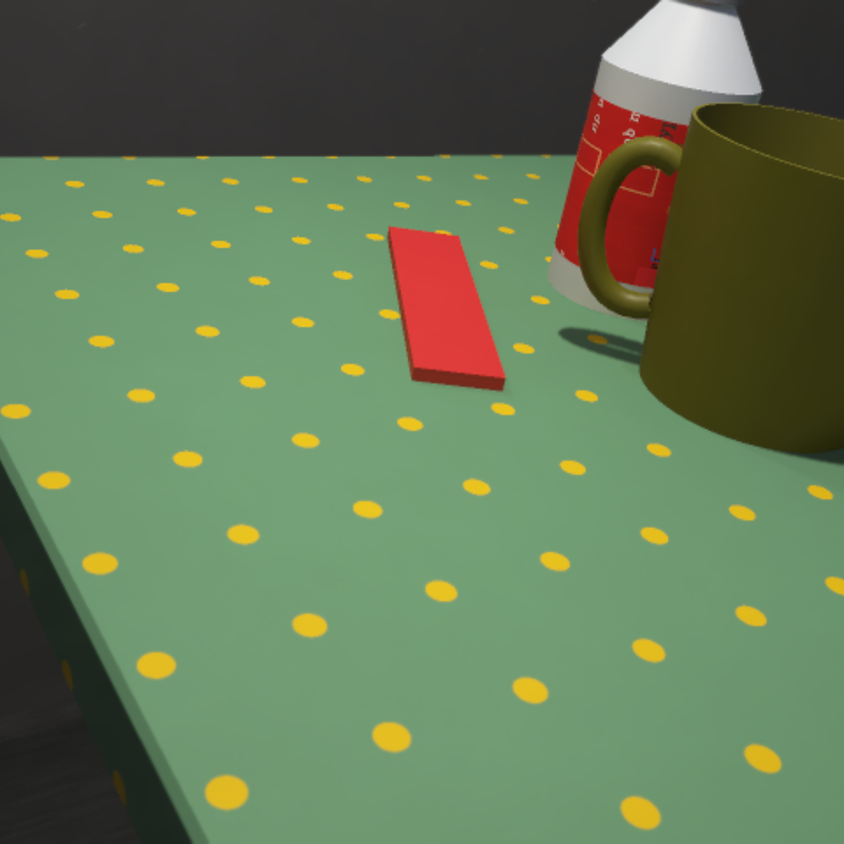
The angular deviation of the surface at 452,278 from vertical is 90°.
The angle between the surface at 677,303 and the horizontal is 84°.
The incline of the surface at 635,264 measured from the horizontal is 90°.
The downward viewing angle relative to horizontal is 29°.
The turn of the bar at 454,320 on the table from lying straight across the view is 85°.
